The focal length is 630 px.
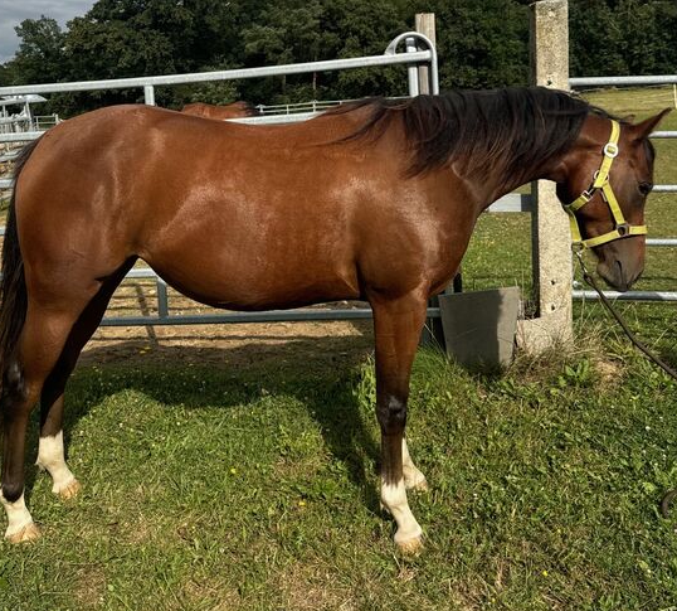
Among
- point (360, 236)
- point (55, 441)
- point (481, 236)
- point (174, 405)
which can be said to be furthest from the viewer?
point (481, 236)

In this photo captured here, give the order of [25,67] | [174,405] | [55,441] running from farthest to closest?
[25,67] → [174,405] → [55,441]

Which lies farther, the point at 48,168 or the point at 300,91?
the point at 300,91

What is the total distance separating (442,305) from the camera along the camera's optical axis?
4.08 metres

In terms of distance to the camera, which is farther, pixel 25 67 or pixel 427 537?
pixel 25 67

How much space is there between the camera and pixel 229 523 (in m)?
2.91

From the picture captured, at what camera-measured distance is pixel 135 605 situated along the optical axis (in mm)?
2448

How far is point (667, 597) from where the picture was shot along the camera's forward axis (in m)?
2.39

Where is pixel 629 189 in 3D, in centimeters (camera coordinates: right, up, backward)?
(124, 50, -276)

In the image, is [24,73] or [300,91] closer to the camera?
[300,91]

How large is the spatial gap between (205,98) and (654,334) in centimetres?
3472

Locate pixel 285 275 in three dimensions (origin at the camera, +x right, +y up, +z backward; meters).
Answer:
(-0.24, 0.13, -2.76)

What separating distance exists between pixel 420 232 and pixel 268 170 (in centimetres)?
71

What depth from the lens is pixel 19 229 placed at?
280 cm

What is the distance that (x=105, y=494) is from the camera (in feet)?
10.3

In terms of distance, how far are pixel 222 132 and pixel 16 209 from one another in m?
0.99

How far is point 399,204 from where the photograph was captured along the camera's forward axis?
2.66 m

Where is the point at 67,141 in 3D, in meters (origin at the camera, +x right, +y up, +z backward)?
(-1.22, 0.73, -2.78)

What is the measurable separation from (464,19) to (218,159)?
5493 centimetres

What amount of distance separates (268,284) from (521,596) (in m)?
1.61

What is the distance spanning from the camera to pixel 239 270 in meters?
2.74

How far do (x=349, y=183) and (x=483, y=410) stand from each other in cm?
169

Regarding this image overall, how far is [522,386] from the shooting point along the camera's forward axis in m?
3.86
